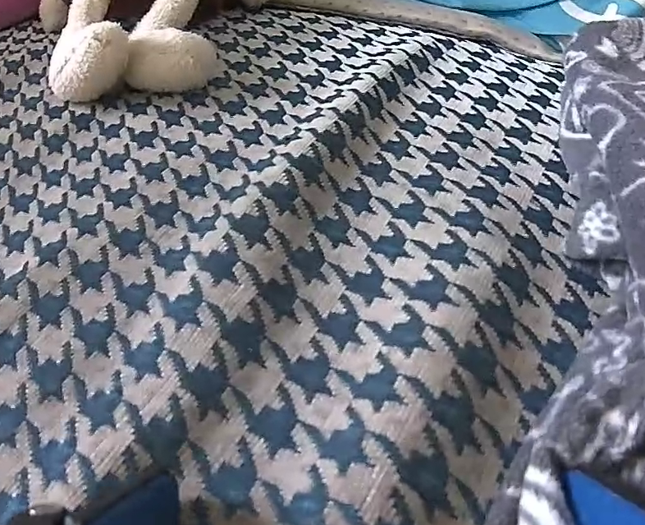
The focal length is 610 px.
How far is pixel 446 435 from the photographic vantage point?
0.151m

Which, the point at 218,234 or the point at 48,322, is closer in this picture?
the point at 48,322

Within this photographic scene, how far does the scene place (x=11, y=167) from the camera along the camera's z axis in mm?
271

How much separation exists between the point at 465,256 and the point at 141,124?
7.05 inches

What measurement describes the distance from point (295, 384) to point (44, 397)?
7.6 centimetres

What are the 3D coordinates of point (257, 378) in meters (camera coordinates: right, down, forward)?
(-0.019, 0.033, 0.175)

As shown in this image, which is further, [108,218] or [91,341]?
[108,218]

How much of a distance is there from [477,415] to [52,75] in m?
0.282

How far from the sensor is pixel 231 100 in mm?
310

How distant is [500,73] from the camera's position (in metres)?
0.333

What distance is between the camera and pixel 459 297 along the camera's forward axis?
18.9 cm

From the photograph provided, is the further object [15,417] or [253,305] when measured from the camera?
[253,305]

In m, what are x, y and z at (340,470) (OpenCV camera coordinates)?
(0.004, 0.051, 0.144)

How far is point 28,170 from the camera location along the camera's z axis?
27.0 cm

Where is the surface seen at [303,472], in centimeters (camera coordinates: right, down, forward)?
(-0.5, 5.3, 15.0)

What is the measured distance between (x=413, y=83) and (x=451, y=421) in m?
0.215

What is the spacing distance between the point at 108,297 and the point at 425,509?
0.418ft

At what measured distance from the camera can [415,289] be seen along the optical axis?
7.77 inches

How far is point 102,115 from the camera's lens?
0.304 meters

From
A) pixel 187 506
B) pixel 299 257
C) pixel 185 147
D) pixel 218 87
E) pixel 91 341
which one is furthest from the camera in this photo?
pixel 218 87

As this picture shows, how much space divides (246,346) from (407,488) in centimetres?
6.8

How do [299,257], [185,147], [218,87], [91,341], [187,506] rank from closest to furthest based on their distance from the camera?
[187,506] < [91,341] < [299,257] < [185,147] < [218,87]

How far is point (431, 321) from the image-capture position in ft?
0.596
